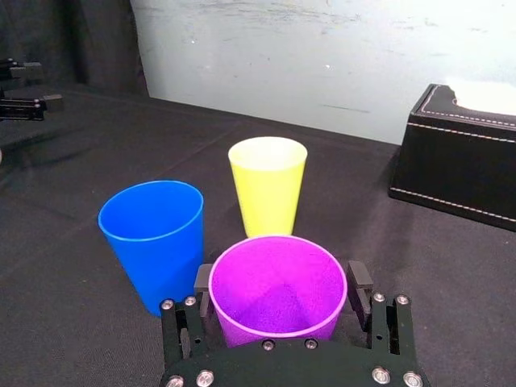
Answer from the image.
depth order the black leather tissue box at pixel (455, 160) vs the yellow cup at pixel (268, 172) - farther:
The black leather tissue box
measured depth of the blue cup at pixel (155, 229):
9.3 in
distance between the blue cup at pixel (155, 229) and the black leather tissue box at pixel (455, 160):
10.7 in
